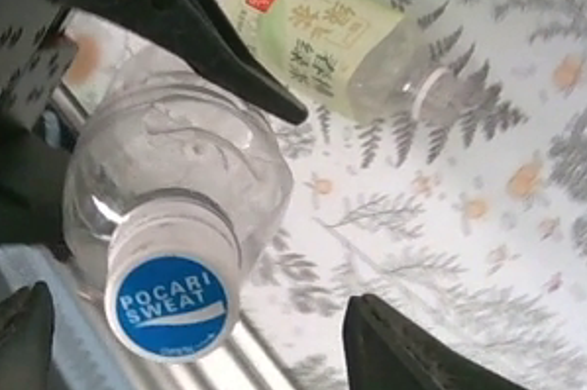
Of the pair the pale yellow-green label bottle at (305, 24) and the cap at (173, 263), the one farther out is the pale yellow-green label bottle.
Measured across, the cap at (173, 263) comes to 3 centimetres.
